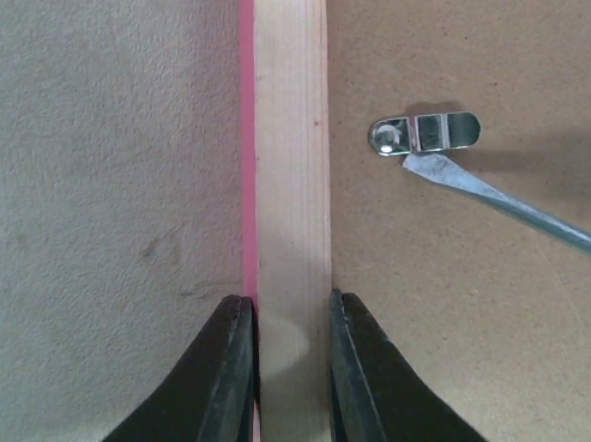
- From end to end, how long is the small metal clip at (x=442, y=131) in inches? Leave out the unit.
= 1.0
